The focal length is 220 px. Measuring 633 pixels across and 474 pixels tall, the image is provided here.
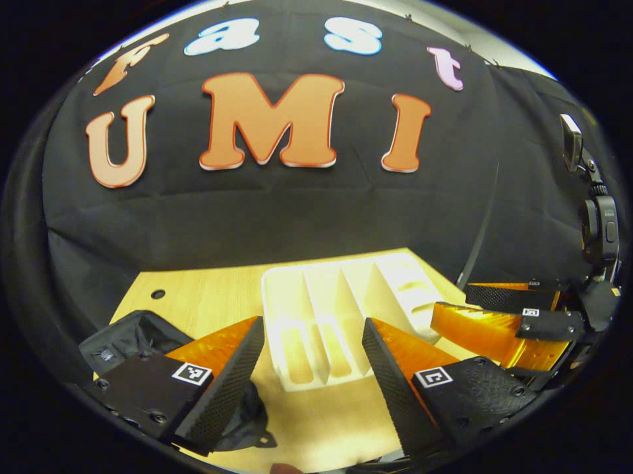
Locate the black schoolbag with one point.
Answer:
[132, 331]

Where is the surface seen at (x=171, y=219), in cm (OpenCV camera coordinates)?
(-45.2, -6.5, 54.8)

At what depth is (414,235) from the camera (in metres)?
0.822

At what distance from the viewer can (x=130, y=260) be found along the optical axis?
57.0 cm

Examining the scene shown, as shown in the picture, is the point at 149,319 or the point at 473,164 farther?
the point at 473,164

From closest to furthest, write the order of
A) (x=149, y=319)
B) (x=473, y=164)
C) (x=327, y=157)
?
(x=149, y=319), (x=327, y=157), (x=473, y=164)

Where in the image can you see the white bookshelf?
(347, 309)

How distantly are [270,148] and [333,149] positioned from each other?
0.180 metres

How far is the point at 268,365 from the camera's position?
1.152 feet

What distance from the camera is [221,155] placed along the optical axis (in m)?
0.480

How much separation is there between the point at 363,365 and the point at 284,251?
488 mm

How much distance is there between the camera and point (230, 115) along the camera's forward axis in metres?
0.431

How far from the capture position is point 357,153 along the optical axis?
1.917ft

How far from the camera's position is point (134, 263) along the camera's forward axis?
58.1cm

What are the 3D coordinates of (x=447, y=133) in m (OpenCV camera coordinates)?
(0.485, -0.436, 0.582)

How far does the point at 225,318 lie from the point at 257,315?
0.085 metres

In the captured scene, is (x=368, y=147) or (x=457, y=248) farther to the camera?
(x=457, y=248)

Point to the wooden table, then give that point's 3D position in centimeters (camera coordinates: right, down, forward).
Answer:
(208, 299), at (-31.5, 20.4, 53.1)

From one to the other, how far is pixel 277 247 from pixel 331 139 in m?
0.431

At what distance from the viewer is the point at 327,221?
0.695 metres
